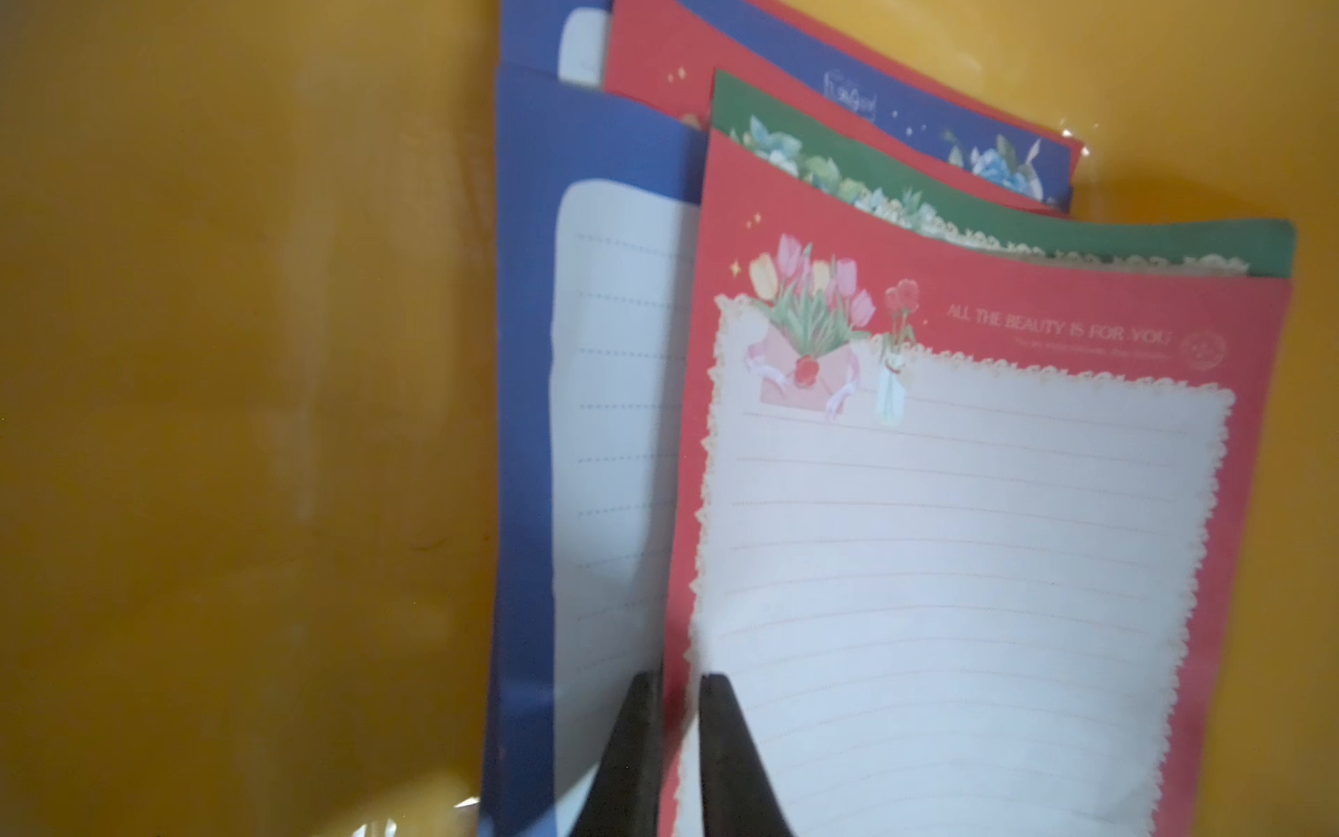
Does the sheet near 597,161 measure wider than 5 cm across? No
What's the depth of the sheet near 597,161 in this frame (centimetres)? 8.2 cm
